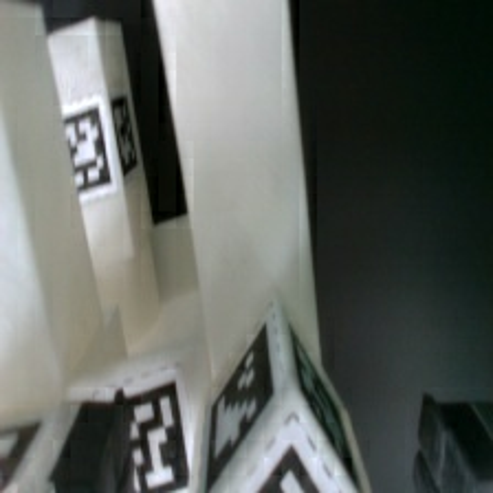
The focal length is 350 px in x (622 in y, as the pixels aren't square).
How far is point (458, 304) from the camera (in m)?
0.209
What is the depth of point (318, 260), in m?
0.200
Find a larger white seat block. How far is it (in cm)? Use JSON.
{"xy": [229, 71], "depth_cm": 8.1}
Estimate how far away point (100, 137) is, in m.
0.145
